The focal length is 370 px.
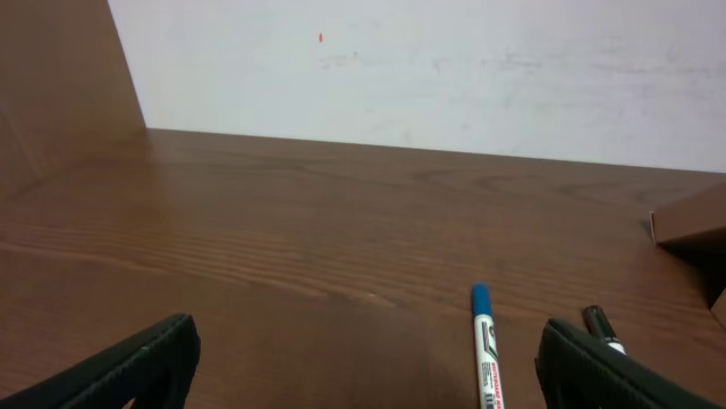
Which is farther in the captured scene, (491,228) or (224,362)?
(491,228)

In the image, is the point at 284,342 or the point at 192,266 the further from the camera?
the point at 192,266

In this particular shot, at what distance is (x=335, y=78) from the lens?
1.962 feet

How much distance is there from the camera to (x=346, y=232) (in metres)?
0.42

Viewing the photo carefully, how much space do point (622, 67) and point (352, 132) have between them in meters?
0.41

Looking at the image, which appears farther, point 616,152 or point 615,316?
point 616,152

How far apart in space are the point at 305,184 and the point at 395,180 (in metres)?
0.13

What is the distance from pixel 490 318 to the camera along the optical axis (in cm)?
29.5

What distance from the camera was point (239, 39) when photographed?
1.968 ft

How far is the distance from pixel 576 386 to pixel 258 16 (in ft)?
2.09

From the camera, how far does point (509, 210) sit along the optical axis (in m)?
0.46

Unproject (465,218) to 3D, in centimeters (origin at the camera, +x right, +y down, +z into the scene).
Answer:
(12.0, 1.6, 44.6)

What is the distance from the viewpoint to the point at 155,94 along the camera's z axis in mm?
692

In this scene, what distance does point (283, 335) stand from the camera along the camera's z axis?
0.985 feet

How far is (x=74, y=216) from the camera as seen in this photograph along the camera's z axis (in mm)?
462

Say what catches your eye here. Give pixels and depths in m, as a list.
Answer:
- flap lid (692, 216): 0.361 m
- blue-capped white marker (486, 348): 0.269 m
- black-capped white marker (600, 327): 0.292 m

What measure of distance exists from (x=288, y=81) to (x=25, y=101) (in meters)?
0.37

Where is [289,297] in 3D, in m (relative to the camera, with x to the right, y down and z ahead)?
(-0.070, 0.084, 0.338)
